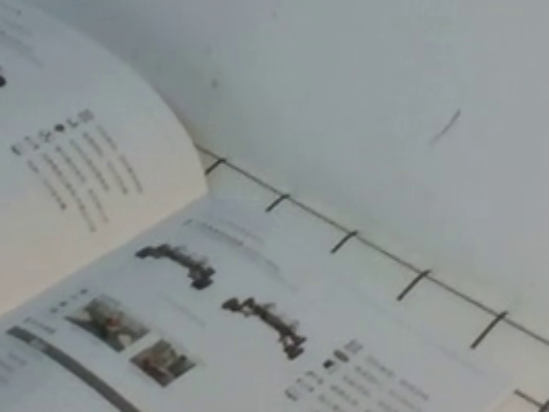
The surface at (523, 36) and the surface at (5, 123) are 27.2 centimeters apart.
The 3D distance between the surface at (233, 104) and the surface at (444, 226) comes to 14.3 centimeters.
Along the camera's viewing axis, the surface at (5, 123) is 68.7 centimeters out.
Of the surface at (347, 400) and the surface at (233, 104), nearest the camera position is the surface at (347, 400).
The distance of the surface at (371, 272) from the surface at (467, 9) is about 15.4 centimeters.
